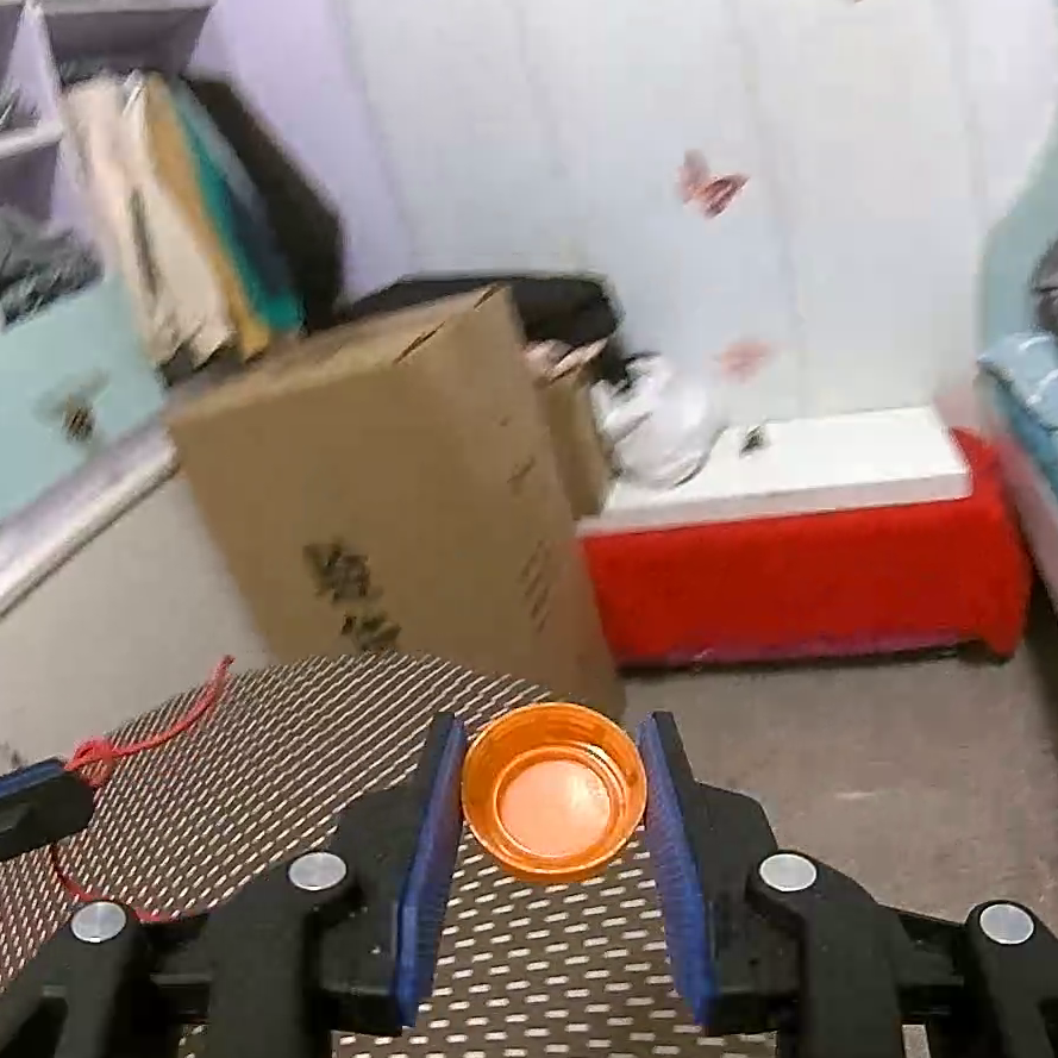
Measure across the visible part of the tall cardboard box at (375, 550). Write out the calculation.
Actual span ≈ 52.4 cm
Endpoints: (242, 588), (564, 497)
Apparent span = √((564 - 242)² + (588 - 497)²) = 335 px
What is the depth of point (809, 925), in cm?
6.8
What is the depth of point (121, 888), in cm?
36.0
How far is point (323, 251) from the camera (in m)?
1.232
